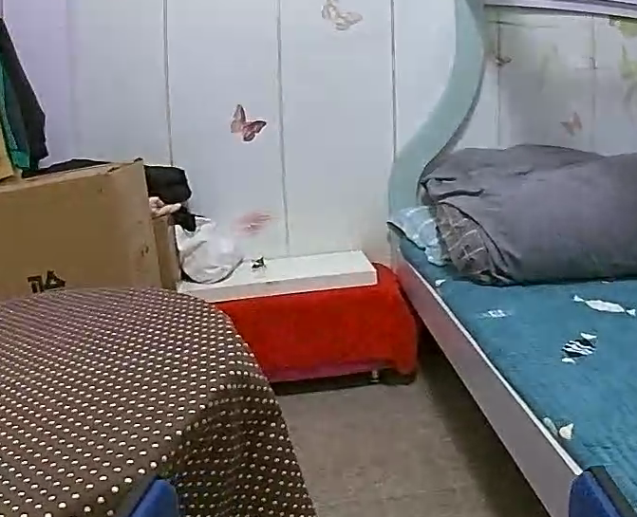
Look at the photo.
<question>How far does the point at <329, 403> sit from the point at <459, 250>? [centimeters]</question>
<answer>That's roughly 66.2 cm.</answer>
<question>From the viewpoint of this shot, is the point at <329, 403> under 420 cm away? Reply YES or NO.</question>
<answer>YES.</answer>
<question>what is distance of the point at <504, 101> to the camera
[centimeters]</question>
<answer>Depth: 203.7 cm.</answer>
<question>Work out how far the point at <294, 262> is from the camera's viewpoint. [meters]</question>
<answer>Estimated at 2.052 m.</answer>
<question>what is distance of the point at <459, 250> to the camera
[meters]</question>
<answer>1.521 m, roughly.</answer>
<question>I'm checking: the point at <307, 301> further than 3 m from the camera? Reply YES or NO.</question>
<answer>NO.</answer>
